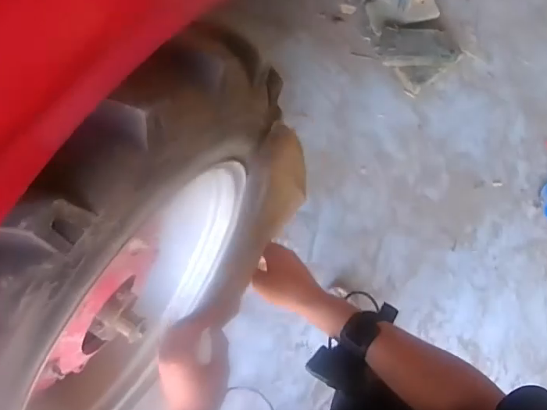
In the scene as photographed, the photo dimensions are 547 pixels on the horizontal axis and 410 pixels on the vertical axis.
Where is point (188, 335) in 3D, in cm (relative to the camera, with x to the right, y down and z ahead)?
(-8.8, 13.8, 49.1)

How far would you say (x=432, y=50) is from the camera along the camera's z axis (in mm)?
1526

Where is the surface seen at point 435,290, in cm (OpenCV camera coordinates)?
(52.8, 27.0, 147.3)

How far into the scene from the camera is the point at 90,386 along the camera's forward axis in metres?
1.055

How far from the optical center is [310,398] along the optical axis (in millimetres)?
1479

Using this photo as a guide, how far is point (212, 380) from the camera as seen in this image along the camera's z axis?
476 mm

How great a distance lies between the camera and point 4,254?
37.9 centimetres

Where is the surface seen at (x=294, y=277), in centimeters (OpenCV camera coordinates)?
(2.5, 8.6, 56.7)

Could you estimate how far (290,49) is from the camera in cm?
168.9

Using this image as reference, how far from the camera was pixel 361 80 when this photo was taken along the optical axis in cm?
163.7

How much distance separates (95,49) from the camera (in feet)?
1.131

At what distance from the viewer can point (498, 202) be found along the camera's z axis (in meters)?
1.527
